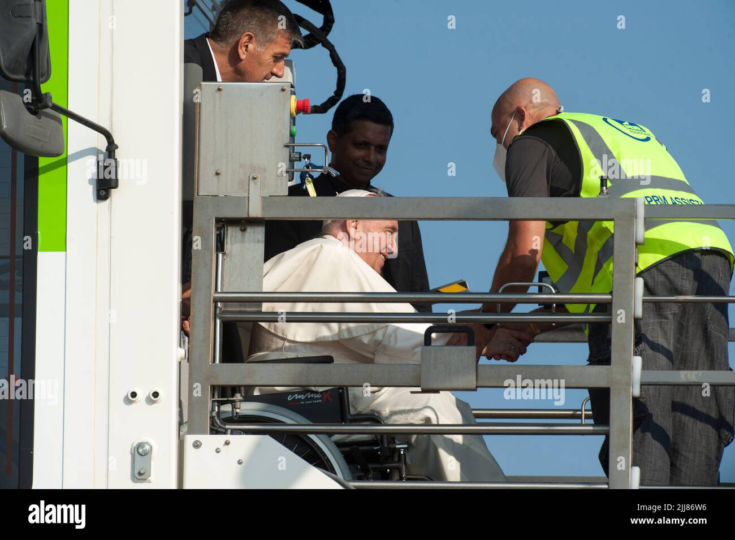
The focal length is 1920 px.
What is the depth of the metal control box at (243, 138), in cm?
446.5
